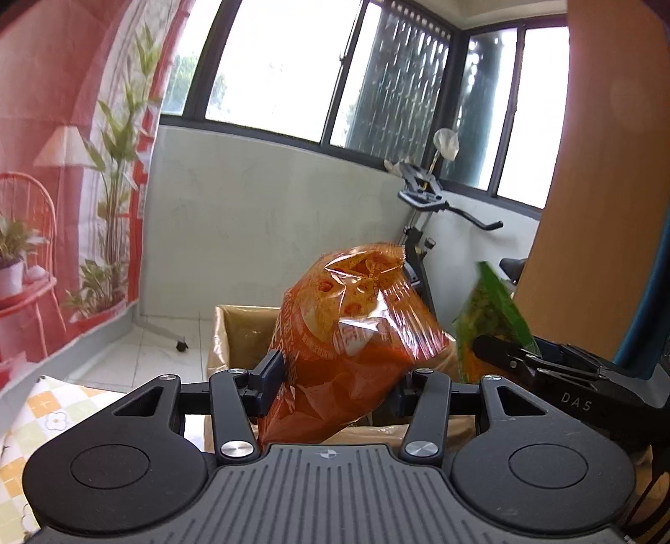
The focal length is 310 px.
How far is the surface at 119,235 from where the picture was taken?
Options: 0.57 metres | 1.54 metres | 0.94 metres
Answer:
0.94 metres
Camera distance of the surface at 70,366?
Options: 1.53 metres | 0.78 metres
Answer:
0.78 metres
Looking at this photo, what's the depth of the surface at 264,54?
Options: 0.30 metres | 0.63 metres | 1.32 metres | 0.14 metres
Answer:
1.32 metres
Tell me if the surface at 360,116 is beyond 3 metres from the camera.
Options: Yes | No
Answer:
No
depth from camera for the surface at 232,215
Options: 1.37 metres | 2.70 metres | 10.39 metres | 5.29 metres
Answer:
1.37 metres
